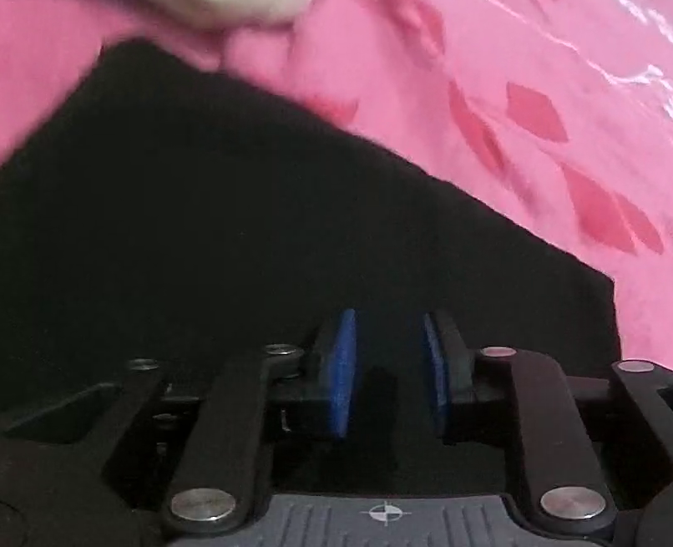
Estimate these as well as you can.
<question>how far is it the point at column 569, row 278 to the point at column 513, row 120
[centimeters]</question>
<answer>10.8</answer>
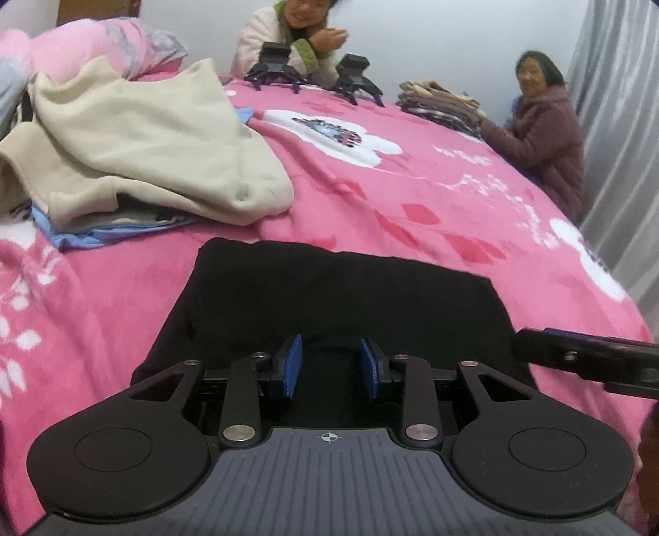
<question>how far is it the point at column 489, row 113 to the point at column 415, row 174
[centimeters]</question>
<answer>152.0</answer>
